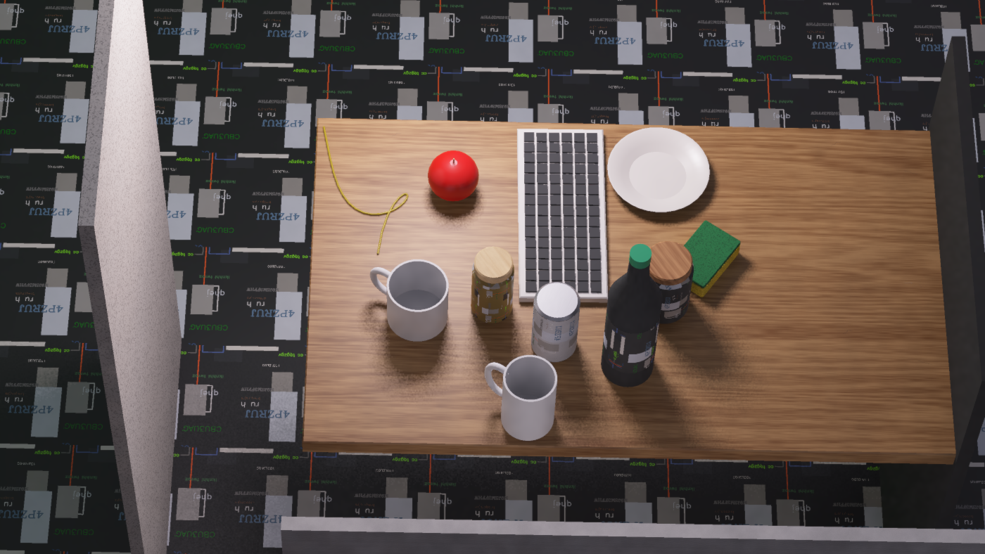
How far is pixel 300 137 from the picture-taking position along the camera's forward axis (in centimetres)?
552.0

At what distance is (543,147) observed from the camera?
183.92 inches

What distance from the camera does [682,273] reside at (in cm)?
443.7

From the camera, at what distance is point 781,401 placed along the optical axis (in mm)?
4468

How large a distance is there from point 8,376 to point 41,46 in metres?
0.691

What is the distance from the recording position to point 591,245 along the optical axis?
15.029ft

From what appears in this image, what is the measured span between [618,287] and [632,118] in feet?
4.220

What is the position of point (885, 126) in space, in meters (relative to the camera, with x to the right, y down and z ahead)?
(0.704, -0.271, 5.565)

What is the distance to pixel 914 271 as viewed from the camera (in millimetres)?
4591

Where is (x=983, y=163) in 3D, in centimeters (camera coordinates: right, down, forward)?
(87.5, -20.2, 552.7)

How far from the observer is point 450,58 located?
5.620 meters

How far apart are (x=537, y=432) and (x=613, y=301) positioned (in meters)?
0.229

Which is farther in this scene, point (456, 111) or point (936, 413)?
point (456, 111)

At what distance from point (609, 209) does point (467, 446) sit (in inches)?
18.00

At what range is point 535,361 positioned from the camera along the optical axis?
14.352 feet

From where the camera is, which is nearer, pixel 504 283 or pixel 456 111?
pixel 504 283

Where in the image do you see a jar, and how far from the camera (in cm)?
(672, 278), 443.2 cm

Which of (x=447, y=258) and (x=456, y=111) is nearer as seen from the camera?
(x=447, y=258)
